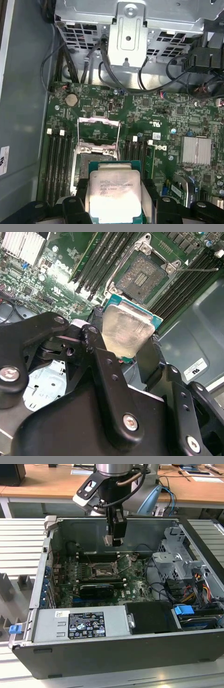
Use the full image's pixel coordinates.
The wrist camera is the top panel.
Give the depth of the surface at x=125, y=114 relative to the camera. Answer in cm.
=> 30.8 cm
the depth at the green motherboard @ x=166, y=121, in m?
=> 0.308 m
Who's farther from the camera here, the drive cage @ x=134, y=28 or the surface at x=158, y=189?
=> the surface at x=158, y=189
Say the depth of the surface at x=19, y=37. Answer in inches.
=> 7.4 in
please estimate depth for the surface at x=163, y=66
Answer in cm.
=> 33.1 cm
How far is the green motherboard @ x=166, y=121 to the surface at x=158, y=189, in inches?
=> 4.3 in
